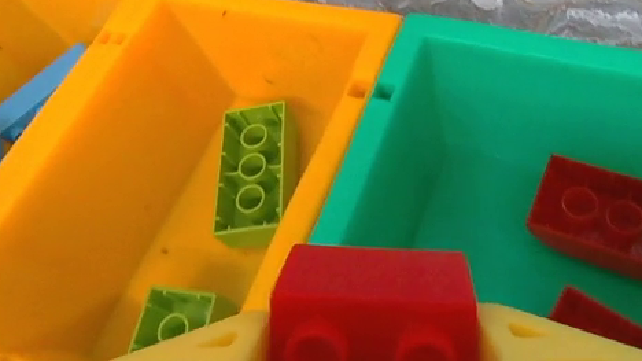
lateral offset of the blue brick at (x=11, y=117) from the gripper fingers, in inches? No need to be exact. 7 in left
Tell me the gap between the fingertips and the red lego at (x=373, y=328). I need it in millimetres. 15 mm
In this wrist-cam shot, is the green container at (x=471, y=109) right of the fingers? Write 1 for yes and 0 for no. 1
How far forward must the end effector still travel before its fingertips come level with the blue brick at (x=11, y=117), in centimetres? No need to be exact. 19 cm
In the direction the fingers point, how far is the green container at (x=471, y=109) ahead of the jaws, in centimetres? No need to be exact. 13 cm
